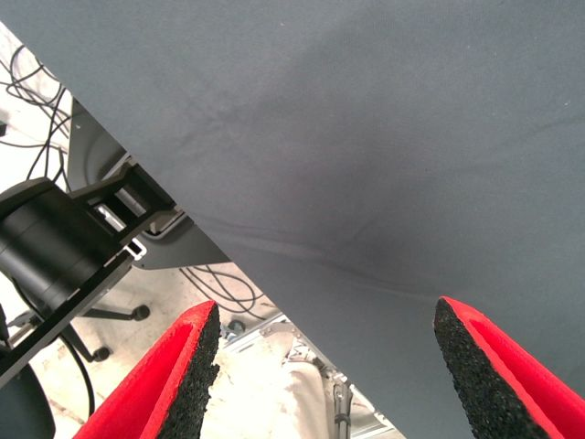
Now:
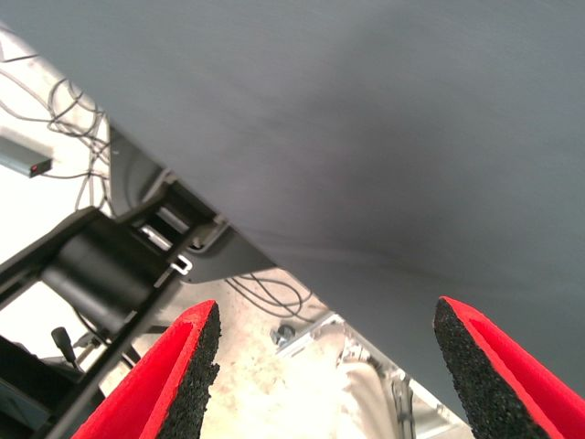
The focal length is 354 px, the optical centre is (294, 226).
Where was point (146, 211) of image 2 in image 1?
[103, 190]
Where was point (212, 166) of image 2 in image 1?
[168, 151]
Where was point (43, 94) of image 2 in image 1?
[6, 54]
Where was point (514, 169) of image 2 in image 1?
[438, 187]
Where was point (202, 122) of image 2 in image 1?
[162, 108]
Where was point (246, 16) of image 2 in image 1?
[213, 16]
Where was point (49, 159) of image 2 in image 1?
[4, 124]
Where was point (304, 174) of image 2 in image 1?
[254, 169]
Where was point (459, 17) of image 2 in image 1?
[401, 48]
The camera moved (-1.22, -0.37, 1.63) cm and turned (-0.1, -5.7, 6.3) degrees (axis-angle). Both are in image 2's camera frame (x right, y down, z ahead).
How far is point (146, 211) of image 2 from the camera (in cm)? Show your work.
Same point in image 1: (103, 190)
Lens distortion: small
Without the rotation = (103, 190) rotated by (0.1, 5.7, -6.3) degrees = (144, 209)
Parallax in x = 144 - 146 = -2 px, too small to triangulate
Depth by eye ~ 67.2 cm
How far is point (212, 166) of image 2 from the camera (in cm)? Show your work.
Same point in image 1: (168, 151)
Lens distortion: small
Without the rotation = (168, 151) rotated by (0.1, 5.7, -6.3) degrees = (199, 165)
Parallax in x = 199 - 212 = -13 px
Pixels from centre = 199 - 294 = -95 px
Depth = (focal length * move right - pixels from centre * move ahead) / parallax = (354 * (-1.22) - (-95) * 1.63) / (-13) = (-431.88 - (-154.85)) / (-13) = -277.03 / (-13) = 21.3 cm
